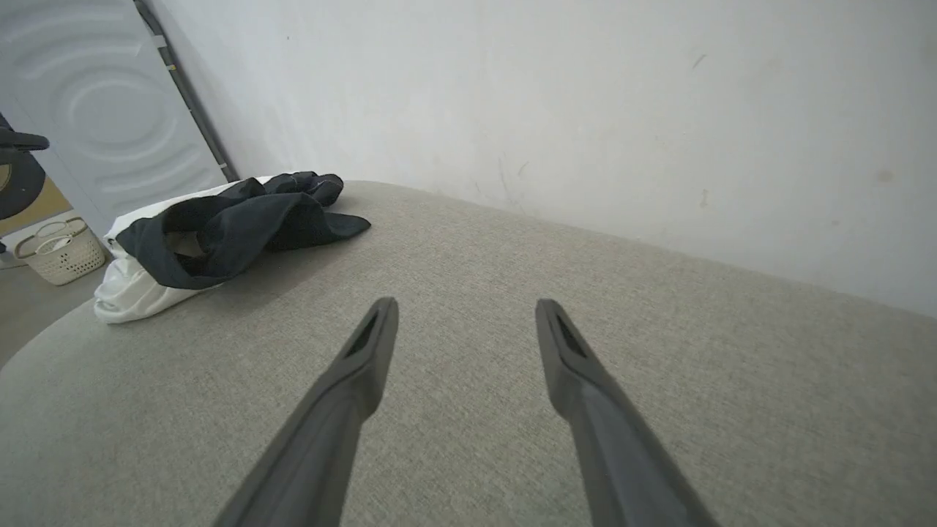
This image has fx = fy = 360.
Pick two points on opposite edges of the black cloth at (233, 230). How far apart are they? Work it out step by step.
Actual size ≈ 20.9 cm
Opposite edges: (141, 263), (339, 193)
Size in pixels = √((339 - 141)² + (263 - 193)²) = 210 px
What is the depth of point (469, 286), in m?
0.272
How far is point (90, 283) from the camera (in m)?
1.276
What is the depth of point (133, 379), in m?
0.252
